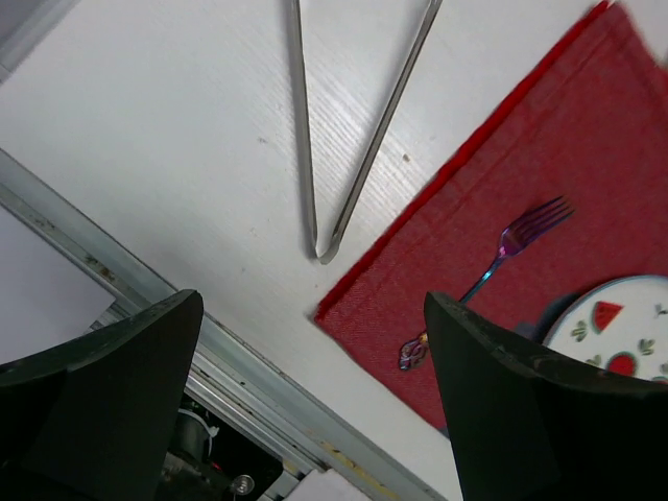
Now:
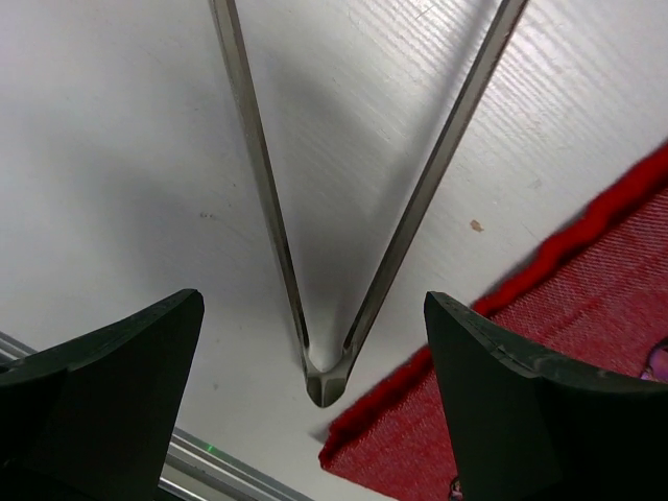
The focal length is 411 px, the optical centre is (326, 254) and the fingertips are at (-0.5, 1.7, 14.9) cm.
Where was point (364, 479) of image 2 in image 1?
[345, 335]
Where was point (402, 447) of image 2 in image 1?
[369, 308]
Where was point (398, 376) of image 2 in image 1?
[366, 257]
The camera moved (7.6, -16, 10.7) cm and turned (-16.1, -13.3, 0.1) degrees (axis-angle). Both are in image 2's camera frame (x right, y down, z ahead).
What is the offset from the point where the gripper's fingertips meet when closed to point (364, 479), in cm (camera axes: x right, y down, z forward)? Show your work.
Match in image 1: (345, 335)
Lens distortion: small
Without the rotation = (345, 335) rotated by (16.1, 13.3, -0.1) degrees = (443, 219)
Parallax in y = 219 - 479 = -260 px
Pixels from centre = 219 - 254 = -35 px
Depth = (focal length · move down - pixels from centre · move ahead) / parallax = (411 · (-16) - (-35) · 10.7) / (-260) = (-6576 - (-374.5)) / (-260) = -6201.5 / (-260) = 23.9 cm
Right of the camera = (x - centre x) · depth / focal length = (364 - 326) · 23.9 / 411 = 2.2 cm
Down from the camera = (y - centre y) · depth / focal length = (479 - 254) · 23.9 / 411 = 13.1 cm
From the fingertips = (right, down, depth) - fingertips = (2.2, 13.1, 23.9) - (-0.5, 1.7, 14.9) = (2.7, 11.4, 9.0) cm
Would the fingertips close on that exact spot? no
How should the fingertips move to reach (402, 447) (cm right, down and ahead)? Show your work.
Match in image 1: (369, 308)
Lens distortion: small
Without the rotation = (369, 308) rotated by (16.1, 13.3, -0.1) degrees = (471, 191)
Parallax in y = 191 - 447 = -256 px
Pixels from centre = 191 - 254 = -63 px
Depth = (focal length · move down - pixels from centre · move ahead) / parallax = (411 · (-16) - (-63) · 10.7) / (-256) = (-6576 - (-674.1)) / (-256) = -5901.9 / (-256) = 23.1 cm
Right of the camera = (x - centre x) · depth / focal length = (402 - 326) · 23.1 / 411 = 4.3 cm
Down from the camera = (y - centre y) · depth / focal length = (447 - 254) · 23.1 / 411 = 10.8 cm
From the fingertips = (right, down, depth) - fingertips = (4.3, 10.8, 23.1) - (-0.5, 1.7, 14.9) = (4.8, 9.1, 8.2) cm
Would the fingertips close on that exact spot? no
